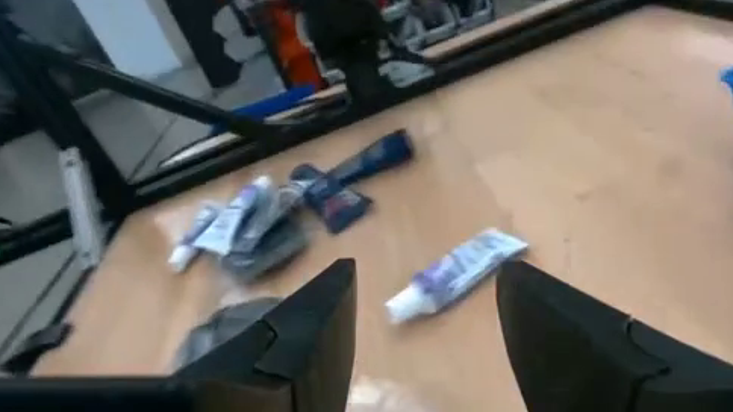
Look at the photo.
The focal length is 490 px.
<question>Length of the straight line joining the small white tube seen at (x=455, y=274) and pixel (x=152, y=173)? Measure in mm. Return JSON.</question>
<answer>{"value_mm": 501}</answer>
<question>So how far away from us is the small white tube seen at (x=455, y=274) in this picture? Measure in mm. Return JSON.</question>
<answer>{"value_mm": 307}</answer>
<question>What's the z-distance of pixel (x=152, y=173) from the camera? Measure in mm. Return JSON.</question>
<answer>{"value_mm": 664}</answer>
